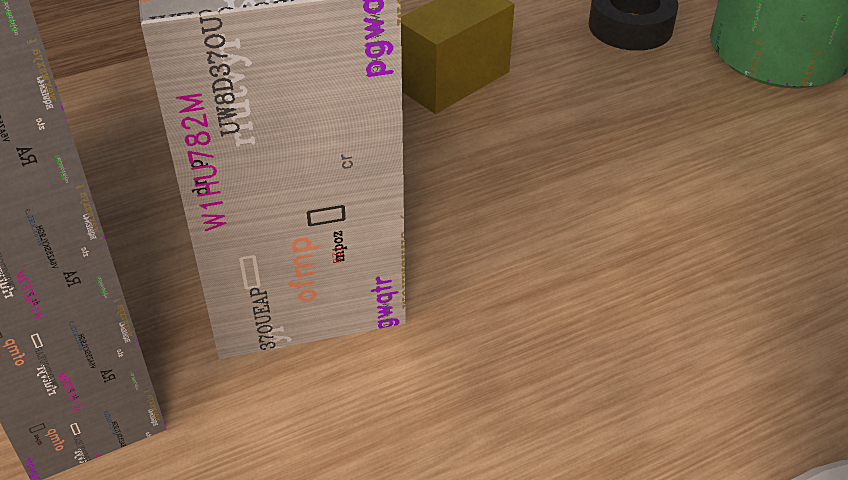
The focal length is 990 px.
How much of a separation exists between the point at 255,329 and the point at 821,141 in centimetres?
33.8

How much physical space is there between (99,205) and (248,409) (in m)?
0.161

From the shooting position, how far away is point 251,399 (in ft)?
1.423

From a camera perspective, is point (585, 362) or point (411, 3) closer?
point (585, 362)

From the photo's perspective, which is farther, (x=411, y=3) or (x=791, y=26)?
(x=411, y=3)

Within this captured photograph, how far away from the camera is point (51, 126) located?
301 millimetres

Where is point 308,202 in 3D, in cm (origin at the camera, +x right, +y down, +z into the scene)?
(-4.6, -1.5, 39.5)

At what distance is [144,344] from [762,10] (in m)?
0.385

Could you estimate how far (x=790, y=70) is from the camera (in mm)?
580

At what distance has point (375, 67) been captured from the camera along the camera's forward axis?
357mm

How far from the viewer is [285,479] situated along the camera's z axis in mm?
406

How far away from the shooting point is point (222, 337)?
17.26 inches

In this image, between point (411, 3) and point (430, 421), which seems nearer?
point (430, 421)

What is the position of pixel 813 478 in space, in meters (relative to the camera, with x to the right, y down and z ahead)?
(0.145, 0.089, 0.367)

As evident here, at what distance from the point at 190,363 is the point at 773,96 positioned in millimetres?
374

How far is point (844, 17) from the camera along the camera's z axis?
21.87 inches

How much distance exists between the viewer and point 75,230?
0.331 m
